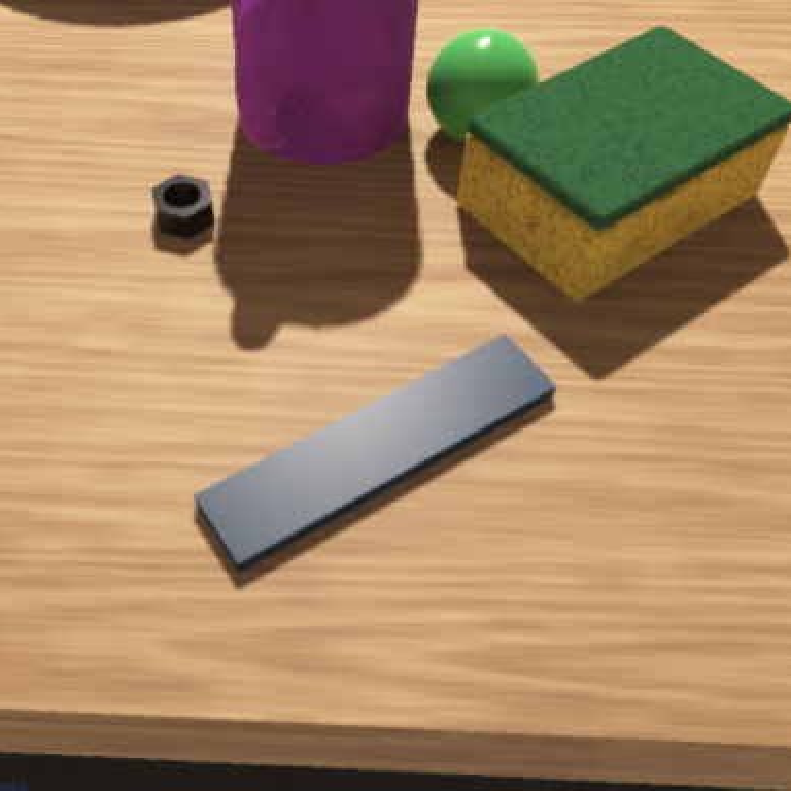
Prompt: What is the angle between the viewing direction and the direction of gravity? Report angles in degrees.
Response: 37

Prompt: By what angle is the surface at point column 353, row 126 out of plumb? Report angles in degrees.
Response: 0

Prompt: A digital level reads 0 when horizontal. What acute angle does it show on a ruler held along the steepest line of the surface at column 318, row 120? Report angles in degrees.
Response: 90

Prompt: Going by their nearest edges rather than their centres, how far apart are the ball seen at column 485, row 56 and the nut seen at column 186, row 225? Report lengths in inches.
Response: 3

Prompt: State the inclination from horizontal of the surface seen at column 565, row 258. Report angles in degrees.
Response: 90

